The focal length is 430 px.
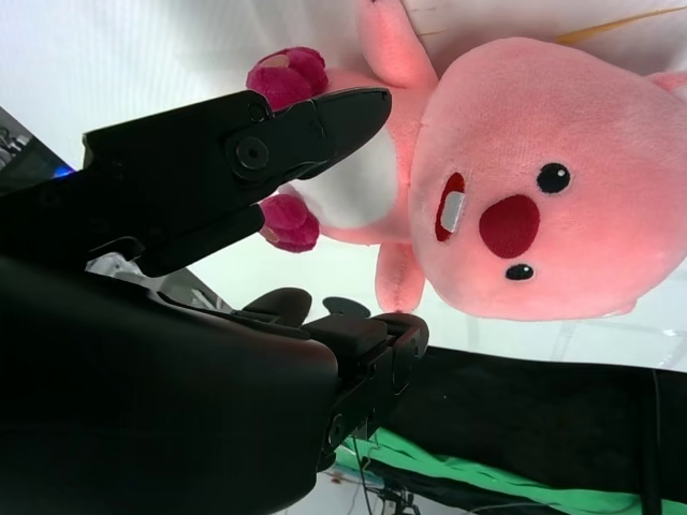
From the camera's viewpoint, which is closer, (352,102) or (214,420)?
(214,420)

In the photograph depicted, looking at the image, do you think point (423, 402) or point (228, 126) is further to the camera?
point (423, 402)

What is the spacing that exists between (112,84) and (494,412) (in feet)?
2.50

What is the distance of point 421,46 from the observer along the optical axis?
0.603 ft

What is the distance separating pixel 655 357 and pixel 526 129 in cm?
36.7

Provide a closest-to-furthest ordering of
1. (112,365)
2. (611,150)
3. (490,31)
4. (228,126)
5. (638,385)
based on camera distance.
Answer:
(112,365)
(228,126)
(611,150)
(490,31)
(638,385)

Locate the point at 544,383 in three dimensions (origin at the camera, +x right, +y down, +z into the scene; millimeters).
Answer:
(353, 219, 748)

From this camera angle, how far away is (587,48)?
0.17m

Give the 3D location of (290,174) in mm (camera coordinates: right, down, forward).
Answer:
(-12, -19, 94)

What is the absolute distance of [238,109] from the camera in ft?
0.27

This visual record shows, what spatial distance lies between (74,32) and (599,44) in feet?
0.87

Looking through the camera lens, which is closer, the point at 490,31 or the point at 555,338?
the point at 490,31

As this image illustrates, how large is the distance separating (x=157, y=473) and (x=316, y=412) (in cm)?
3.0

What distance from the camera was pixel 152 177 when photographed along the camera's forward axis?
0.240 ft

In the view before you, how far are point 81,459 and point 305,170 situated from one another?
68mm

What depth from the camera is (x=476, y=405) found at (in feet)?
2.57

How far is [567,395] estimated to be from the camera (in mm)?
724

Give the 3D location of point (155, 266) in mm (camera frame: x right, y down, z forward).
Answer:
(-35, 1, 78)

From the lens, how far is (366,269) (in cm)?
38.2

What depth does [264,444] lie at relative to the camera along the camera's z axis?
0.07 meters

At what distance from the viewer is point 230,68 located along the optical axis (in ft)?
0.74

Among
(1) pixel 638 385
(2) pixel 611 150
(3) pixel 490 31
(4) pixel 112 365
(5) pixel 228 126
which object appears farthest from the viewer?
(1) pixel 638 385
